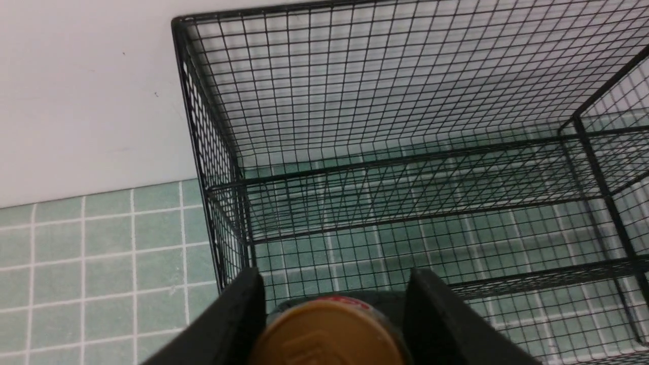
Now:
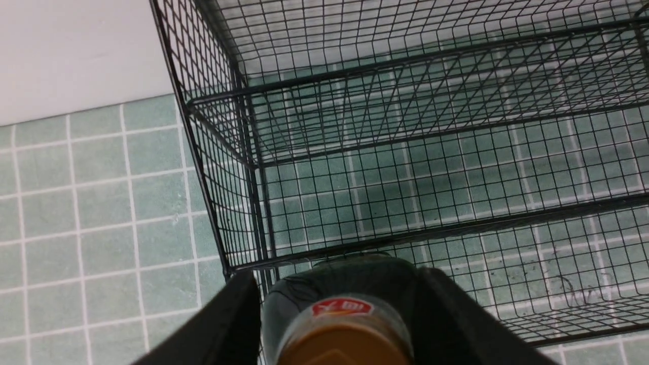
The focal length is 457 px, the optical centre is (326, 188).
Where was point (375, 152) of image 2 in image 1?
[351, 233]
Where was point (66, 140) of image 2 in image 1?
[80, 218]
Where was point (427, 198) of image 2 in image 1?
[395, 274]
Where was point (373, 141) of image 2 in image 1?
[348, 224]
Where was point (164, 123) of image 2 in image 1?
[168, 206]
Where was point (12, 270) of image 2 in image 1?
[17, 335]
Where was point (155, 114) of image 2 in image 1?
[161, 198]
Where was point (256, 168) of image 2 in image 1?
[248, 244]
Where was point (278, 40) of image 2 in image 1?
[272, 142]
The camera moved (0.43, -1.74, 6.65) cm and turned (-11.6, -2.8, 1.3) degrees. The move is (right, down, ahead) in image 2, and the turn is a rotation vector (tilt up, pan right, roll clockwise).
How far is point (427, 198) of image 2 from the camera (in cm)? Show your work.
Match in image 1: (395, 274)
Lens distortion: small
With the camera's turn undone = (395, 274) rotated by (11.6, 2.8, -1.3) degrees = (418, 179)
Parallax in y = 179 - 198 = -19 px
Pixels from centre = 179 - 188 = -9 px
Depth = (focal length · move down - pixels from centre · move ahead) / parallax = (457 · (-1.74) - (-9) · 6.65) / (-19) = (-795.18 - (-59.85)) / (-19) = -735.33 / (-19) = 38.7 cm
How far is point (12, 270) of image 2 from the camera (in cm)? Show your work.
Match in image 1: (17, 335)
Lens distortion: small
With the camera's turn undone = (17, 335) rotated by (11.6, 2.8, -1.3) degrees = (63, 241)
Parallax in x = 63 - 12 = 51 px
Pixels from centre = 63 - 326 = -263 px
Depth = (focal length · move right - pixels from centre · move ahead) / parallax = (457 · 0.43 - (-263) · 6.65) / 51 = (196.51 - (-1748.95)) / 51 = 1945.46 / 51 = 38.1 cm
